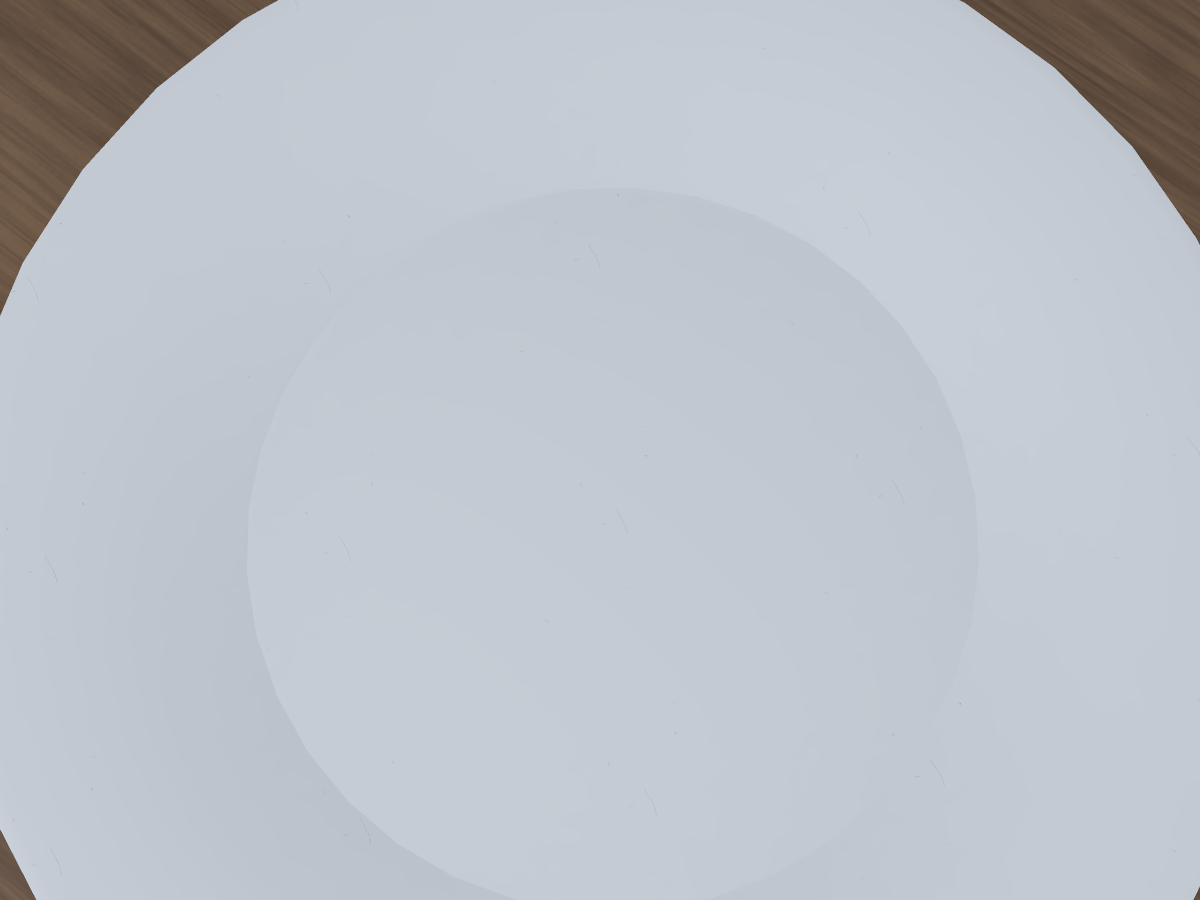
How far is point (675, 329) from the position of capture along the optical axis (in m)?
0.350

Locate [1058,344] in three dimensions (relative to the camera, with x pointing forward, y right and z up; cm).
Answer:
(33.9, 8.3, 1.9)

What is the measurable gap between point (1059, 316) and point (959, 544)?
0.045 meters

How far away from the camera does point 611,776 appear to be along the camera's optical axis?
333 mm

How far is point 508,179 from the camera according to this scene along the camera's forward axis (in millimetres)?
355

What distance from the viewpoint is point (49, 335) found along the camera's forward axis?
33.9cm

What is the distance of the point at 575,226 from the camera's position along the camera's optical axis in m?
0.354

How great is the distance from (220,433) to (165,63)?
0.078 metres

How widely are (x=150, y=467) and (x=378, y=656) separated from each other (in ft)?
0.177

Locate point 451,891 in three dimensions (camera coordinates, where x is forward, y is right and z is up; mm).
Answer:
(329, -26, -78)

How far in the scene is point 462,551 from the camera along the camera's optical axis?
0.342 m

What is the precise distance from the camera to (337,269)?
0.352 m

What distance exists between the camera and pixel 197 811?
1.073 feet

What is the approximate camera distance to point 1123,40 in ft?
1.191

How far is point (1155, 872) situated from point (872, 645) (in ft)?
0.201

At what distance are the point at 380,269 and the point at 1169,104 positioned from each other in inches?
6.09

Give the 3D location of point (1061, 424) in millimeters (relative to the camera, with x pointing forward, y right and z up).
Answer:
(338, 83, 5)

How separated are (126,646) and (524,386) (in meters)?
0.086
